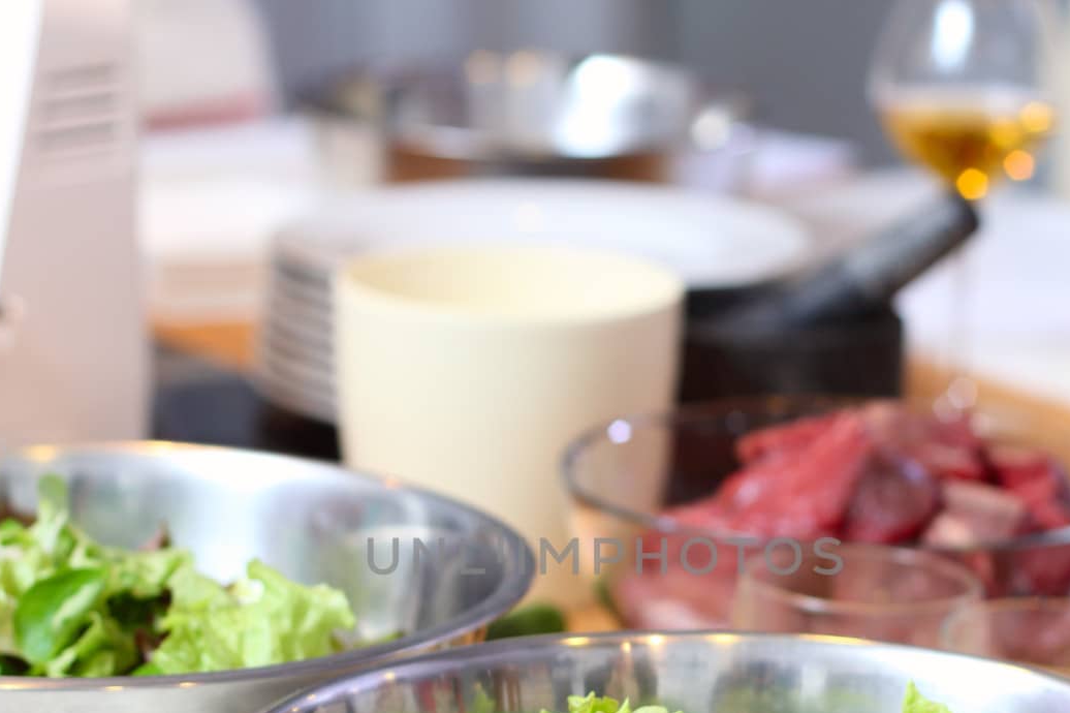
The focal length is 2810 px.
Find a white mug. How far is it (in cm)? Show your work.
Location: (501, 371)
Edge pixels: (339, 391), (680, 347)
Apparent size = √((680 − 339)² + (391 − 347)²) = 344 px
Physical size ≈ 13.4 cm
Depth = focal length × physical size / apparent size = 2810 × 13.4 / 344 = 109.5 cm
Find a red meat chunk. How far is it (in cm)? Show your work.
Location: (799, 483)
Edge pixels: (733, 526), (870, 438)
Apparent size = √((870 − 733)² + (526 − 438)²) = 163 px
Physical size ≈ 5.9 cm
Depth = focal length × physical size / apparent size = 2810 × 5.9 / 163 = 101.7 cm
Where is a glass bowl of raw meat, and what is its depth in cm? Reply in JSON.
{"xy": [818, 499], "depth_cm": 100.8}
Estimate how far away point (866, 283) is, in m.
1.19
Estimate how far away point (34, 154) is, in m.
1.14
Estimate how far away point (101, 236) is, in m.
1.18
